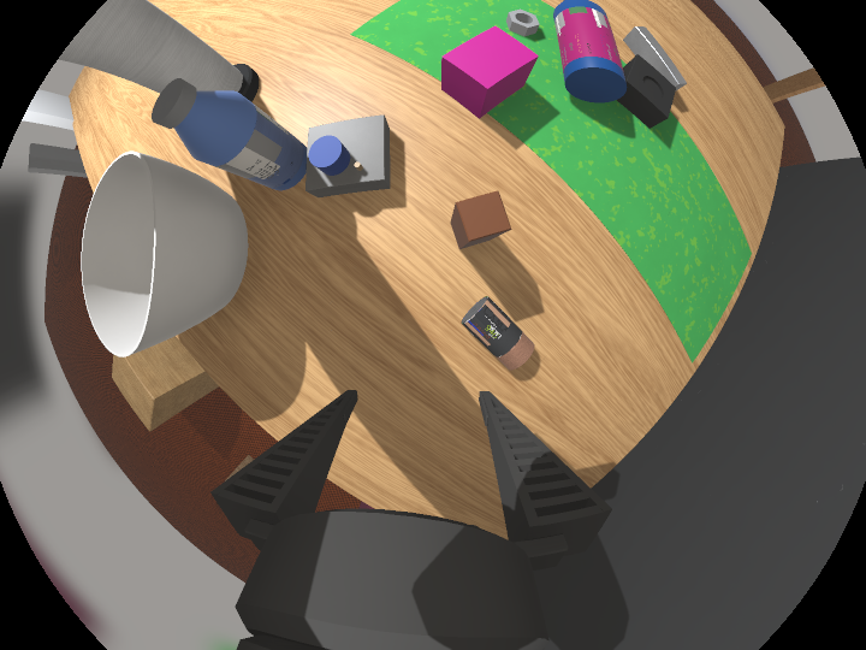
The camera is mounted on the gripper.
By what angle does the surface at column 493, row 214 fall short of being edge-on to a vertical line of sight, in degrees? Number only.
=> 90
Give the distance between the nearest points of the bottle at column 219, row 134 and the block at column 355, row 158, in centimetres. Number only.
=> 1.0
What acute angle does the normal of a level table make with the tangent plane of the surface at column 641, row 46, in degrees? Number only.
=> 1
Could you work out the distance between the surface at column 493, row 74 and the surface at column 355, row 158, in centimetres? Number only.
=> 13.5
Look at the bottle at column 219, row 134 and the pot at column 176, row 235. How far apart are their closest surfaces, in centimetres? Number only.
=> 2.7
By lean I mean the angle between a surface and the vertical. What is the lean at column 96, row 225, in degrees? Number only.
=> 1
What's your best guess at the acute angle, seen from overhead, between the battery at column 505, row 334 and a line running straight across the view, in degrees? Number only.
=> 43
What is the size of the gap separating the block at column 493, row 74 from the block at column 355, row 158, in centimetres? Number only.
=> 6.7
